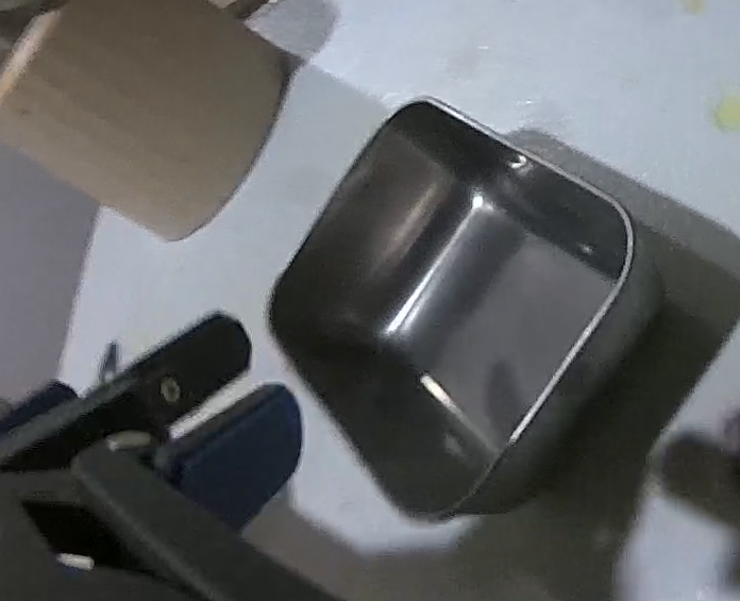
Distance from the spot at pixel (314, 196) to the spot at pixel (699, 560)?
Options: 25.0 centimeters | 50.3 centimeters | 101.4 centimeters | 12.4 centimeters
25.0 centimeters
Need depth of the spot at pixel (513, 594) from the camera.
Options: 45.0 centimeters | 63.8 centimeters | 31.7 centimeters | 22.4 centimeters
22.4 centimeters
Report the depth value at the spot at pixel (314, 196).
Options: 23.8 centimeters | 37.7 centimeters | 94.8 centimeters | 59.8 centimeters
37.7 centimeters
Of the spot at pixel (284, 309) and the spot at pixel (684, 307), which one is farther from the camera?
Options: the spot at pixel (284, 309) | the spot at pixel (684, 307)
the spot at pixel (284, 309)
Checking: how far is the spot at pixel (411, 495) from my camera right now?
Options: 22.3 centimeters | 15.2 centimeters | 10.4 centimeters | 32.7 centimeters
22.3 centimeters
